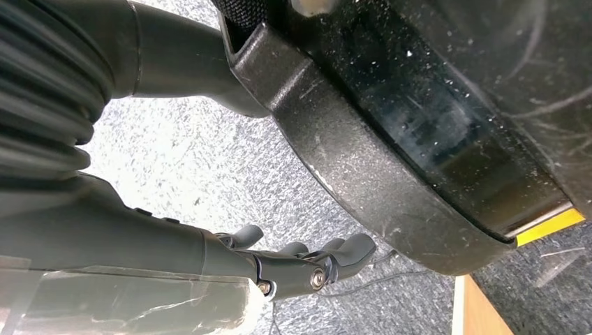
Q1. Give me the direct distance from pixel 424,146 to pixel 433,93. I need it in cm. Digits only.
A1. 1.1

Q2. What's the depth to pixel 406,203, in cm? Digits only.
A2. 6.8

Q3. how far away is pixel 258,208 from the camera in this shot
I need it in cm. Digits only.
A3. 89.4

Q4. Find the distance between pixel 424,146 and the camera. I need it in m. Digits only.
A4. 0.065

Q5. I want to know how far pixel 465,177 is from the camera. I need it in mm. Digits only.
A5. 66

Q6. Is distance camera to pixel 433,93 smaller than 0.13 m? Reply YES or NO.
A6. YES

